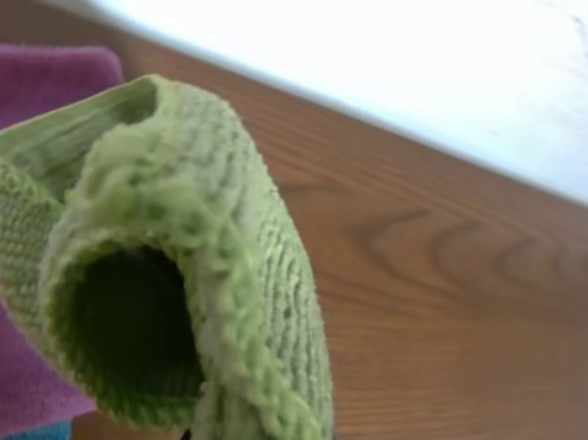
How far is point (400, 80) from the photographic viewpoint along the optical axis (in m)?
0.423

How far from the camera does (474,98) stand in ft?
1.496

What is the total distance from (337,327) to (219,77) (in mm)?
195

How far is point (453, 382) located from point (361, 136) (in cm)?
22.6

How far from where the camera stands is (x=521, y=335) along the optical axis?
1.656ft

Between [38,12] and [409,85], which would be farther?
[409,85]

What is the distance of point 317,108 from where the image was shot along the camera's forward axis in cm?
38.2

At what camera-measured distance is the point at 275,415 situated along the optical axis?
0.200 feet

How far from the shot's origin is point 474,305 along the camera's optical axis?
0.461 metres

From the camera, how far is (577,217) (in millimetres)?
661

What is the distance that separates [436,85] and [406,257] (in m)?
0.155

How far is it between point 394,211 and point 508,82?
0.155m

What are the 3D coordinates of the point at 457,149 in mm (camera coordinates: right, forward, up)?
(176, 531, 77)

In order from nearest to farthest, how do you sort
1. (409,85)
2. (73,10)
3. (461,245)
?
(73,10) < (409,85) < (461,245)

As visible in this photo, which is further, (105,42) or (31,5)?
(105,42)

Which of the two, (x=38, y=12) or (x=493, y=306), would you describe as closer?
(x=38, y=12)

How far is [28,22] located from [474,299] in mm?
424

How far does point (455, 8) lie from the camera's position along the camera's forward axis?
1.129ft

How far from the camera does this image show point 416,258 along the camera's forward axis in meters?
0.420

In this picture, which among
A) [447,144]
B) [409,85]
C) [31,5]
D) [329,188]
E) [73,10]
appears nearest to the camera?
[31,5]

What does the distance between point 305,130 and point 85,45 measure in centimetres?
16.7

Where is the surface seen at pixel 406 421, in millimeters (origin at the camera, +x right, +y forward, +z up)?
(86, 368, -156)

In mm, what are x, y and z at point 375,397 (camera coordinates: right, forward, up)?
(60, 353, -131)
